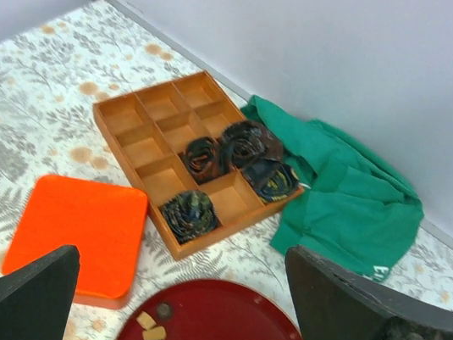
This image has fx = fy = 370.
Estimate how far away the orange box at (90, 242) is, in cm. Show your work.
Actual span ≈ 18.5 cm
Edges: (17, 228), (138, 252)
Apparent span = sqrt((138 - 17)^2 + (252 - 228)^2) = 123 px
Depth = focal length * actual span / apparent span = 370 * 18.5 / 123 = 55.7 cm
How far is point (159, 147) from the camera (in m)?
0.72
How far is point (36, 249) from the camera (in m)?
0.53
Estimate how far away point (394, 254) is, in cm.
59.3
